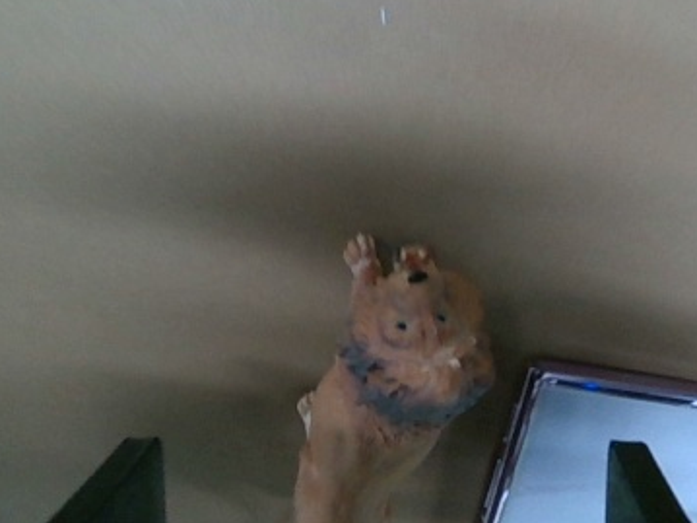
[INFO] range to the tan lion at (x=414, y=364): 166 millimetres
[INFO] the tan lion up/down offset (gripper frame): up 20 millimetres
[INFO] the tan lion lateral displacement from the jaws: right 6 millimetres
